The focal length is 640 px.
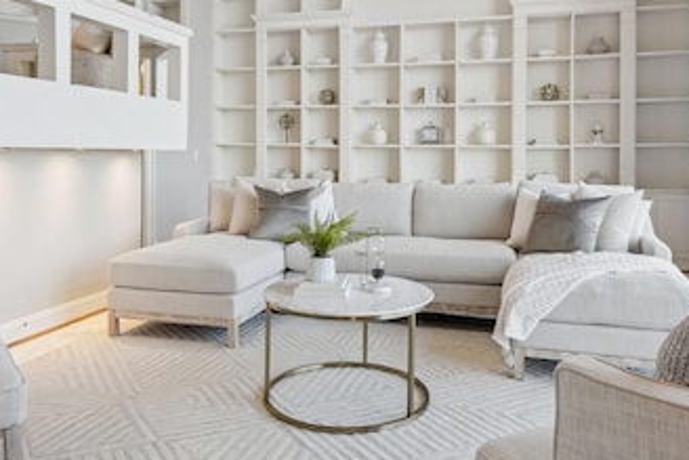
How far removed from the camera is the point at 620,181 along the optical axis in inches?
202

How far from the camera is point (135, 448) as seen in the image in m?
2.31

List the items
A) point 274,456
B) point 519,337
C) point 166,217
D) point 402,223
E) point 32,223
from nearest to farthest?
1. point 274,456
2. point 519,337
3. point 32,223
4. point 402,223
5. point 166,217

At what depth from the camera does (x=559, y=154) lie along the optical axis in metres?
5.36

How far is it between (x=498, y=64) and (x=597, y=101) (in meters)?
0.86

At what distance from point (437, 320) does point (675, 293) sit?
1.50 metres

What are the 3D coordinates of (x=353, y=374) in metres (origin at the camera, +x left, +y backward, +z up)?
(-0.04, -3.03, -0.67)

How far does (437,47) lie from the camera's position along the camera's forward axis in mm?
5564

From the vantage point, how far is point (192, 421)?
2536mm

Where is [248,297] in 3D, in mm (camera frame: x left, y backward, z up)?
(532, -3552, -362)

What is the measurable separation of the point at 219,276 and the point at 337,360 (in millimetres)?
765

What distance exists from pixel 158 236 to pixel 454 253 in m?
2.69

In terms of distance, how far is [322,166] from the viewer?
5913 mm

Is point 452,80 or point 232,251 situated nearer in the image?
point 232,251

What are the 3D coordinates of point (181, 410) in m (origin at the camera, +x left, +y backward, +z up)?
(0.66, -2.63, -0.72)

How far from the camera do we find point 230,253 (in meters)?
3.64

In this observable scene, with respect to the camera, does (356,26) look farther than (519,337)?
Yes

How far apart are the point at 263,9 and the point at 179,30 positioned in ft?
5.46

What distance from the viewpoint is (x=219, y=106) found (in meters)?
5.98

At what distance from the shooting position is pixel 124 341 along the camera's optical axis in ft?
11.6

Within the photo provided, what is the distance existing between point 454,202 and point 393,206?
1.39ft

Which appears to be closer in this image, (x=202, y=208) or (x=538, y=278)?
(x=538, y=278)

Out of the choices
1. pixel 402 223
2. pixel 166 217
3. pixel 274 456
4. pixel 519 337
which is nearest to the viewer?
pixel 274 456
